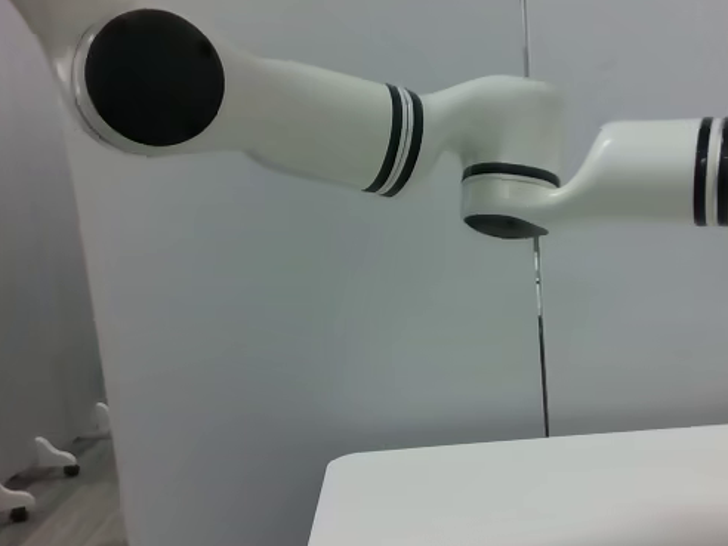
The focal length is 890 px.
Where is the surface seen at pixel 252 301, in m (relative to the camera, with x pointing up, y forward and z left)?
(-0.026, 0.816, 0.101)

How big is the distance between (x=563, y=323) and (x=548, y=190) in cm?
35.0

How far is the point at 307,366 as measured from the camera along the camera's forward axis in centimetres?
82.7

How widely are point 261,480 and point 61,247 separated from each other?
3.055m

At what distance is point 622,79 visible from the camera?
0.766 metres

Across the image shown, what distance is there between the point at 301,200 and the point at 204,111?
1.218ft

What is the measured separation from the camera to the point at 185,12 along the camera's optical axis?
2.521 feet

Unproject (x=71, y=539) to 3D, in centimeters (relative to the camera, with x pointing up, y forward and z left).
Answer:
(-82.0, 281.5, 89.5)

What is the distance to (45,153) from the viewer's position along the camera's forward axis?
355.6 cm

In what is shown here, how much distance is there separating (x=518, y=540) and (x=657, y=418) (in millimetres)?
274

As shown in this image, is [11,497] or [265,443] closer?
[265,443]

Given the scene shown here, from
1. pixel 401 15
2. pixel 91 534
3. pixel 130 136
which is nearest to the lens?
pixel 130 136

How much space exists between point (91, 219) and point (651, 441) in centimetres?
53.6

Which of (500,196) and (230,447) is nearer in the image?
(500,196)

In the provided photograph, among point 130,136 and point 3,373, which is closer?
point 130,136

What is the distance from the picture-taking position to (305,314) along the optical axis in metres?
0.819

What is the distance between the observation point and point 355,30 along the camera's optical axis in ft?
2.511

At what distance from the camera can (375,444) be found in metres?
0.840

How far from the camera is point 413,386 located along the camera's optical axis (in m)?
0.831

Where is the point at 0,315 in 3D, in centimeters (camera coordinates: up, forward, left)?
(-15.8, 336.6, 131.5)

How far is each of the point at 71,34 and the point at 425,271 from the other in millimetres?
449

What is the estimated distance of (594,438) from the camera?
0.811 metres

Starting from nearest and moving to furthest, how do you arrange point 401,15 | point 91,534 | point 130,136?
point 130,136 → point 401,15 → point 91,534
